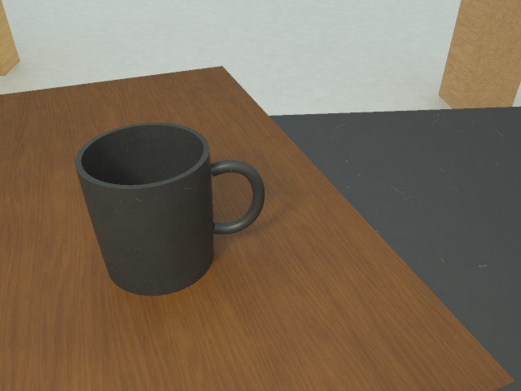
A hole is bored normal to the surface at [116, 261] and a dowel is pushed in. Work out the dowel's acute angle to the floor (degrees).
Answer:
approx. 2°
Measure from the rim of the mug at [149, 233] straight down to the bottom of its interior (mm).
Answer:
approx. 101 millimetres
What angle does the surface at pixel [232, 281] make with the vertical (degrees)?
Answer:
approx. 90°
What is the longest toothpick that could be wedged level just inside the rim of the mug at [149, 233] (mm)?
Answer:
approx. 87 millimetres
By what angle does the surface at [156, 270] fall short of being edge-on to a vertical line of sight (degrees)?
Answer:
approx. 2°
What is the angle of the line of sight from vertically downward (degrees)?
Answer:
approx. 55°
